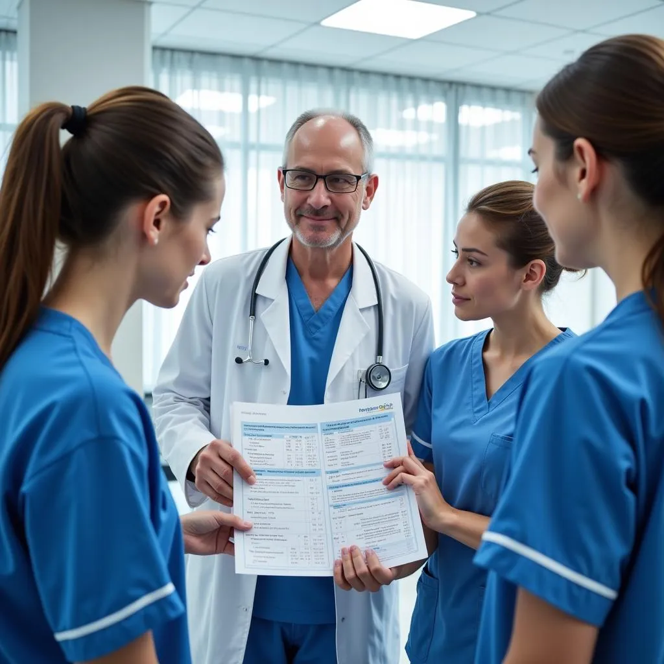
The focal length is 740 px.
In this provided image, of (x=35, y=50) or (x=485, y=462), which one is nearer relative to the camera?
(x=485, y=462)

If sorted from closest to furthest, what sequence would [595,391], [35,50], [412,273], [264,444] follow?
1. [595,391]
2. [264,444]
3. [35,50]
4. [412,273]

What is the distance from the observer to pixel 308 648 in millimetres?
1530

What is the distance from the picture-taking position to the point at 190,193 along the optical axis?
0.93m

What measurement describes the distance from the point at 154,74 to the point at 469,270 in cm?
360

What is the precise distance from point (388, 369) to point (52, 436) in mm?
974

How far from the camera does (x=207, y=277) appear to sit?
172 cm

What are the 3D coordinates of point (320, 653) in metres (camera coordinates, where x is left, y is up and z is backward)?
(0.02, -0.67, -1.52)

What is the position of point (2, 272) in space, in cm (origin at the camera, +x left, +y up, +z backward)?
(37, 7, -83)

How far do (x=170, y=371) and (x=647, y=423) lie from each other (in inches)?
46.6

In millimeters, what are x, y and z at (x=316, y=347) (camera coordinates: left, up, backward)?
(36, -36, -1684)

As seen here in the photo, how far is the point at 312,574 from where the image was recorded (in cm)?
130

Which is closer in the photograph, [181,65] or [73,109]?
[73,109]

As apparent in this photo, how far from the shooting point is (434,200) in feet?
18.2

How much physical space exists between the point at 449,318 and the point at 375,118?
61.8 inches

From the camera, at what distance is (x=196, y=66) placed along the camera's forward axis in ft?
15.2

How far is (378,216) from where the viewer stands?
5.28m

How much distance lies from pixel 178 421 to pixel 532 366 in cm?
97

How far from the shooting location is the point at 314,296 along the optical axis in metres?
1.74

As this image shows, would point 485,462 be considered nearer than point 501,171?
Yes

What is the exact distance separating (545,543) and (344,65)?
4.69 meters

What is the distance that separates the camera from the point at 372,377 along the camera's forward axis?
1.59 m

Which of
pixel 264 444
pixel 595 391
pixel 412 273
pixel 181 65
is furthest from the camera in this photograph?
pixel 412 273
